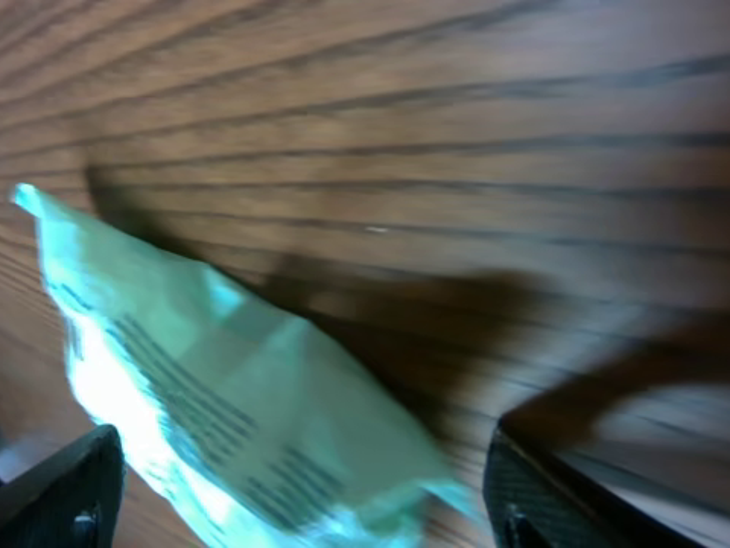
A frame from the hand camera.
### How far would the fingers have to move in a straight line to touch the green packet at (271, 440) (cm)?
Approximately 0.6 centimetres

